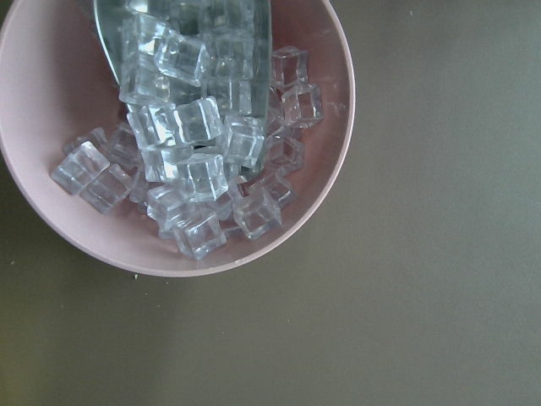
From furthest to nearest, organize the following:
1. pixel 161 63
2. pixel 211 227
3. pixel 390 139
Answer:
pixel 390 139 → pixel 211 227 → pixel 161 63

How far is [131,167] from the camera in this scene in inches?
10.44

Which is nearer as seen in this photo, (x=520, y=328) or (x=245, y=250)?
(x=245, y=250)

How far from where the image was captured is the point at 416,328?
0.328 metres

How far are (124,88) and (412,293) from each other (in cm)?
26.7

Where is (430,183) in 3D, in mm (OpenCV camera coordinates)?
(131, -15, 321)

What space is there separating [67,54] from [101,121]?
1.98 inches

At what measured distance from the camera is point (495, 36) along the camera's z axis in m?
0.316

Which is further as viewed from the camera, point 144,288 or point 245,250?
point 144,288

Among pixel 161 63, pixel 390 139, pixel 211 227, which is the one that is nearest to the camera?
pixel 161 63

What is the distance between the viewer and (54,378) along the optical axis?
32.1 centimetres

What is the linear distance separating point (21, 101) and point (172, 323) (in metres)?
0.195

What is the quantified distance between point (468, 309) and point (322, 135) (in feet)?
0.660

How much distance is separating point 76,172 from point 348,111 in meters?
0.172

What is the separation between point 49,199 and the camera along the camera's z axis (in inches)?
9.02

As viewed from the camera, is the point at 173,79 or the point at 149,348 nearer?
the point at 173,79

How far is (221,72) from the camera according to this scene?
8.93 inches

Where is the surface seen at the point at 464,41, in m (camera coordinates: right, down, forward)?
(0.156, -0.130, 0.316)

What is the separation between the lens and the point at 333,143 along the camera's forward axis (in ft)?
0.784

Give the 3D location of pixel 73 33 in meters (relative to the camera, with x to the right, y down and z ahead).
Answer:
(-0.127, -0.108, 0.250)

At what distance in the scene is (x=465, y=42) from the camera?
0.316 metres

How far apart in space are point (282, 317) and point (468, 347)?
16.0 centimetres

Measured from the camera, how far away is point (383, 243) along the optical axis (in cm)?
32.3
